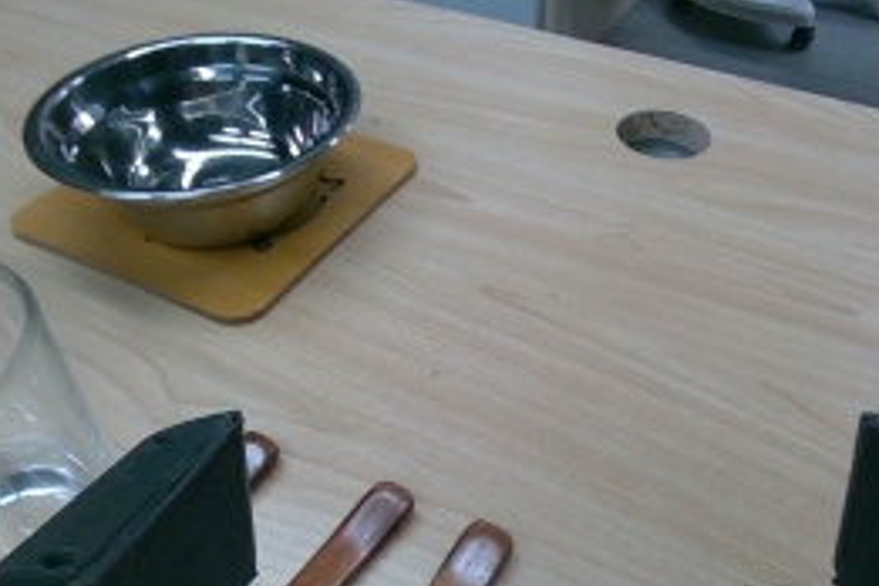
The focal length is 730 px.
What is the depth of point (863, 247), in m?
0.325
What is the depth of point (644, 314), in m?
0.295
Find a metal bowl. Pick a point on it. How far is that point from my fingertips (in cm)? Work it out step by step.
Where the fingertips would meet: pixel (537, 442), depth: about 11.2 cm
Metal bowl: pixel (186, 126), depth: about 34.4 cm
Ahead = object depth - fingertip depth = 34.4 - 11.2 = 23.2 cm
Right of the fingertips: about -14.7 cm
Down from the fingertips: about -13.6 cm
Total distance = sqrt(ahead^2 + right^2 + down^2) = sqrt(23.2^2 + (-14.7)^2 + (-13.6)^2) = 30.6 cm
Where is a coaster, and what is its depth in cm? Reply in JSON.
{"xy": [227, 281], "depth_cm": 30.0}
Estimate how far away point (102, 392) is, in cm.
26.6
